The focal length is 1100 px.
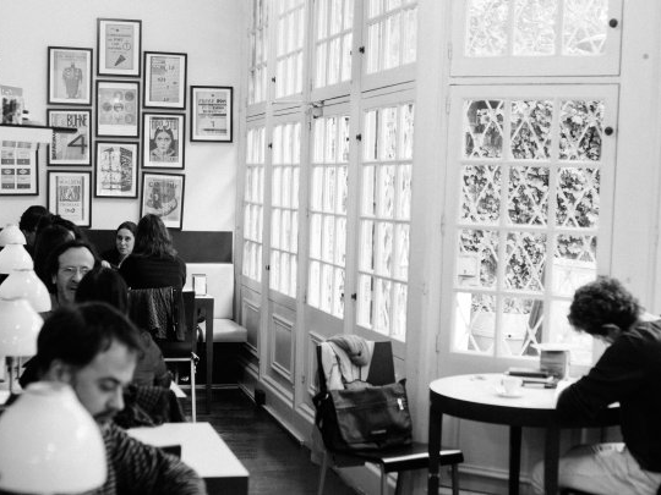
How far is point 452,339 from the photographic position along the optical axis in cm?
570

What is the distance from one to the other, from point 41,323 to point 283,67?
18.7 feet

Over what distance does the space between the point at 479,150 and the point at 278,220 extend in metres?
3.22

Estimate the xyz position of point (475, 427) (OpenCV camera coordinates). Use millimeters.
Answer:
(742, 921, 5643)

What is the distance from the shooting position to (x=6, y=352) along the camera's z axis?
9.72 feet

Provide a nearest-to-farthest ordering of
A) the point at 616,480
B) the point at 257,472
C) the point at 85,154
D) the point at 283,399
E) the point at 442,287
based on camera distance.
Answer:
1. the point at 616,480
2. the point at 442,287
3. the point at 257,472
4. the point at 283,399
5. the point at 85,154

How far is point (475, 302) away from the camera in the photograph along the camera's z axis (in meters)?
5.67

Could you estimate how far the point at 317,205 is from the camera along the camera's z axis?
7.52 m

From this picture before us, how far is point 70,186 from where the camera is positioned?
967 cm

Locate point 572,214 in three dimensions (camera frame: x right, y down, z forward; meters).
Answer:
(1.19, -0.16, 5.45)

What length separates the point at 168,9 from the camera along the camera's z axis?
9.75 m

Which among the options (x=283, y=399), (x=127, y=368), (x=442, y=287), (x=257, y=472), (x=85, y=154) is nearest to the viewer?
(x=127, y=368)

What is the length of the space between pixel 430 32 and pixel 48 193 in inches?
198

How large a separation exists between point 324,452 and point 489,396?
0.94m

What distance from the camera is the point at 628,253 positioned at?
530 cm

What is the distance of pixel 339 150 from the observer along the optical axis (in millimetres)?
7030

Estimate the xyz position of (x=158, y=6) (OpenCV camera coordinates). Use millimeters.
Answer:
(-1529, -2144, 9734)

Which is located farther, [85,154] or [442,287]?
[85,154]

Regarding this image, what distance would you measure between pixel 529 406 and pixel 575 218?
1.12 m

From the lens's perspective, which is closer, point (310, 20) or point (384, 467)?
point (384, 467)

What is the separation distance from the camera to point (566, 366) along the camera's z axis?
209 inches

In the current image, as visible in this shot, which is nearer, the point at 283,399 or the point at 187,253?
the point at 283,399

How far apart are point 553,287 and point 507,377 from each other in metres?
0.62
